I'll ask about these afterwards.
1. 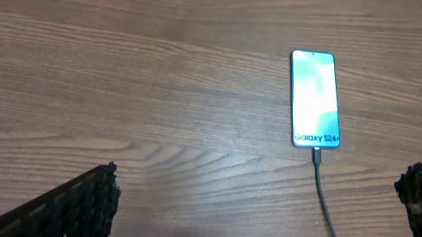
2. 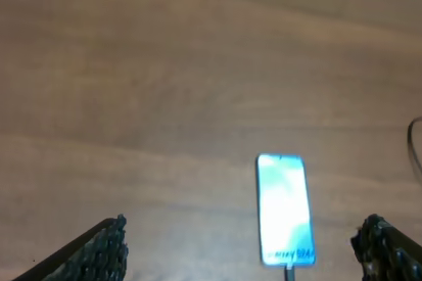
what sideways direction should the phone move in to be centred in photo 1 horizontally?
left

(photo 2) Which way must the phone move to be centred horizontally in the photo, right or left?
left

